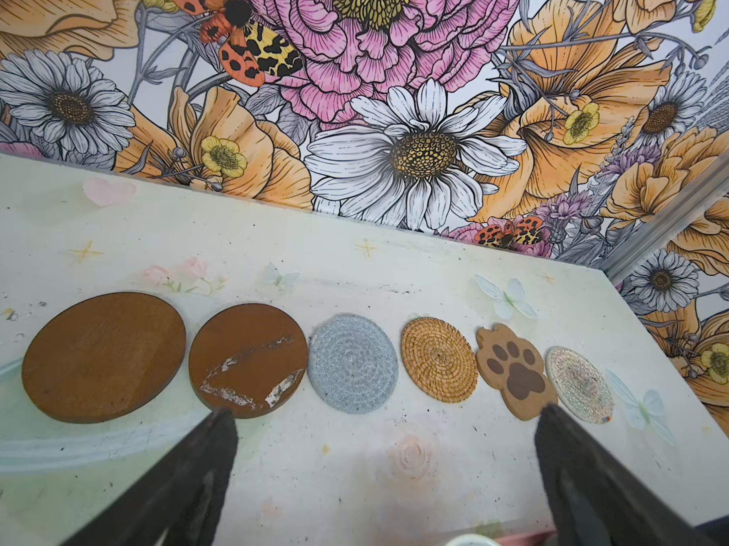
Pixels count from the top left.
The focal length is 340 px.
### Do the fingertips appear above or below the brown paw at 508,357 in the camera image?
below

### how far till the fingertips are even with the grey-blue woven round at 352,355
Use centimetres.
21.9 cm

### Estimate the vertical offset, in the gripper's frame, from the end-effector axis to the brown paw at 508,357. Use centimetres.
26.2 cm down

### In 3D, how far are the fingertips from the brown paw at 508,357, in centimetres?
42.1 cm

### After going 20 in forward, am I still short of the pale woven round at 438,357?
no

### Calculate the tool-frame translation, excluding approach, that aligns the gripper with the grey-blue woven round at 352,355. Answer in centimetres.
3.7 cm to the left; 19.2 cm down

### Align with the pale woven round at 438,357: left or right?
right

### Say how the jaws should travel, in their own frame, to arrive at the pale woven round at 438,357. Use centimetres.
6.7 cm to the right; 22.9 cm down; 25.1 cm forward

